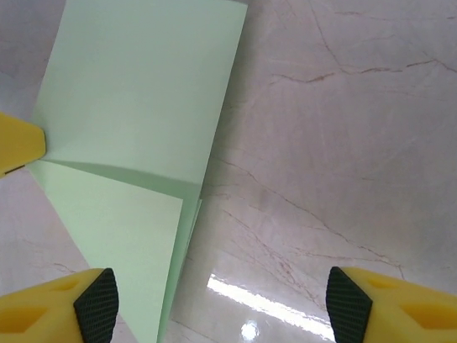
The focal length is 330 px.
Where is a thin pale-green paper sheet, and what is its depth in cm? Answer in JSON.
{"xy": [128, 108], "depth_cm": 17.2}
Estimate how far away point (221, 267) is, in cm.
17.4
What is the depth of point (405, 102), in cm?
13.9
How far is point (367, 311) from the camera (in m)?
0.069
